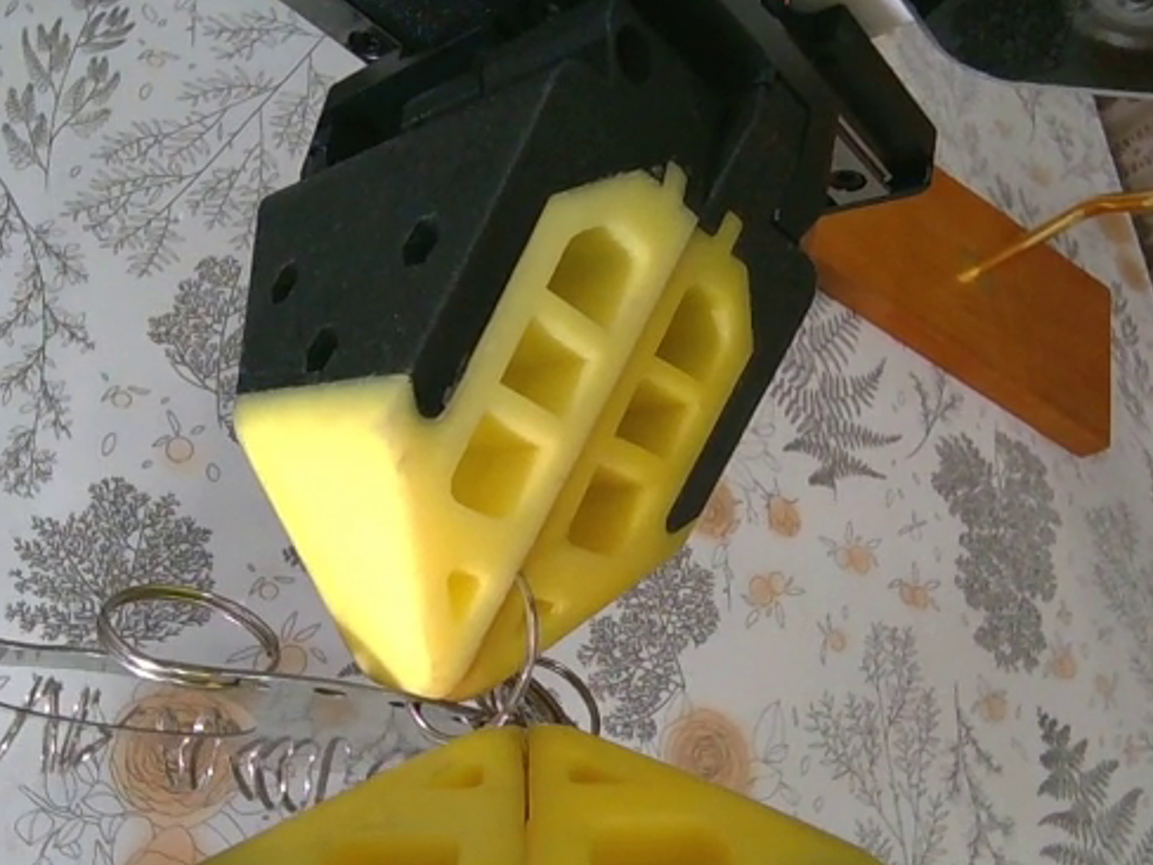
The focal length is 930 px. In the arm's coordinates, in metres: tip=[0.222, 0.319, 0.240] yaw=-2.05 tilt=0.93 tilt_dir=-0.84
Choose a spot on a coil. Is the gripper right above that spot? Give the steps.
Coil: at (211, 736)
Going straight down, the gripper lands at: (205, 811)
Offset right in the image ~ 0.000 m
Offset up in the image ~ 0.022 m
Image right, in the arm's axes = (cos(yaw), sin(yaw)) = (cos(-2.05), sin(-2.05)) = (-0.461, -0.887)
Image up, in the arm's axes = (-sin(yaw), cos(yaw)) = (0.887, -0.461)
Move = offset right * image right + offset up * image up = 0.000 * (-0.461, -0.887) + 0.022 * (0.887, -0.461) = (0.020, -0.010) m
Target = tip + move = (0.222, 0.319) + (0.020, -0.010) = (0.242, 0.309) m
Distance to move = sqrt(0.020**2 + (-0.010)**2) = 0.022 m
Lined up (within 0.02 m)? 0.022 >= 0.02, so no
